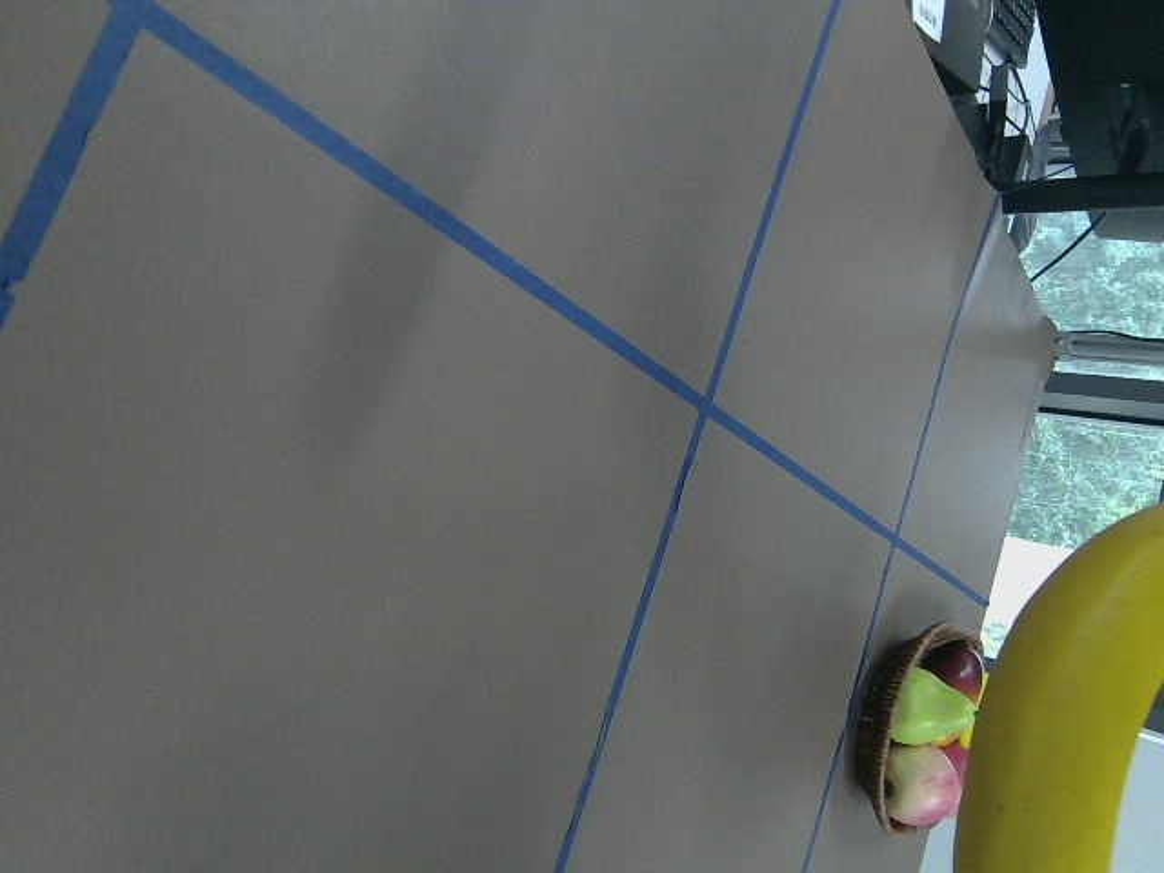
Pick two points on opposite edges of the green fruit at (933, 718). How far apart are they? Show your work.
True size ≈ 6.1 cm
Endpoints: (927, 742), (943, 682)
Apparent size = sqrt((943 - 927)^2 + (742 - 682)^2) = 62 px
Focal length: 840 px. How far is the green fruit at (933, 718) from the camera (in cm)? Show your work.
Depth = focal length * true size / apparent size = 840 * 6.1 / 62 = 82.6 cm
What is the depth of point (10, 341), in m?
0.27
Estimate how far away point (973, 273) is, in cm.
91.4
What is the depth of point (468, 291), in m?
0.40
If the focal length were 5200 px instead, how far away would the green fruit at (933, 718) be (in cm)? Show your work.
Depth = focal length * true size / apparent size = 5200 * 6.1 / 62 = 511.6 cm
